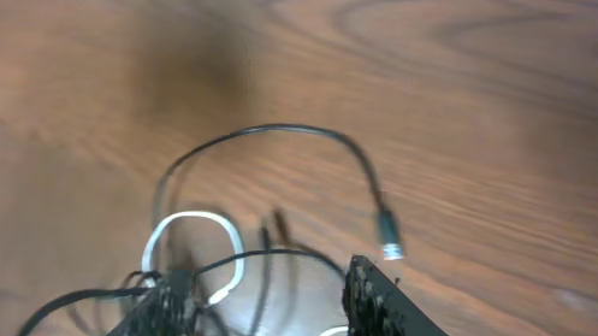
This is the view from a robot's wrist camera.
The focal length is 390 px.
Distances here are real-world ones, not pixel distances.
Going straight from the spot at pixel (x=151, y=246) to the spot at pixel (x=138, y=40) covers 267 millimeters.
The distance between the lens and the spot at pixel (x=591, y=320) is 313 millimeters.
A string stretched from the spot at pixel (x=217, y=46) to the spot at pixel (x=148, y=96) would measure 105 millimeters.
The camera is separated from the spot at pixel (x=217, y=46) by 457 millimeters.
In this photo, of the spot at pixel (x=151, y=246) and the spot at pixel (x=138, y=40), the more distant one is the spot at pixel (x=138, y=40).
